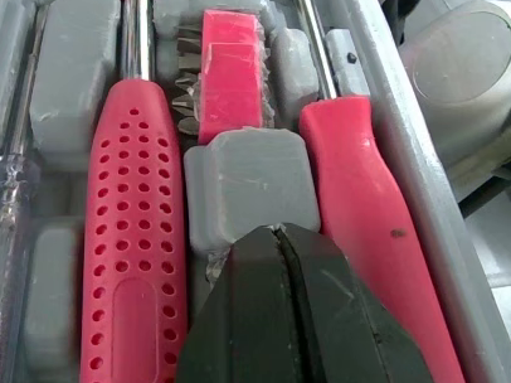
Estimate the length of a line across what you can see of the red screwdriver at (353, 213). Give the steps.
Physical size ~ 1.9 cm
Opposite edges: (322, 225), (402, 197)
Size in pixels = sqrt((402 - 322)**2 + (225 - 197)**2) = 85 px
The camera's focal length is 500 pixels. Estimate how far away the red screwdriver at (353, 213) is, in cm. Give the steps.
Distance from the camera = focal length * physical size / size in pixels = 500 * 1.9 / 85 = 11.2 cm
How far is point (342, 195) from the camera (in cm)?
11.1
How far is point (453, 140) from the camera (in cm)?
26.2
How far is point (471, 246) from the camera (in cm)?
10.7
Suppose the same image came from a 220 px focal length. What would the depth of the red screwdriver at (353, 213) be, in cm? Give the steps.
Distance from the camera = focal length * physical size / size in pixels = 220 * 1.9 / 85 = 4.9 cm
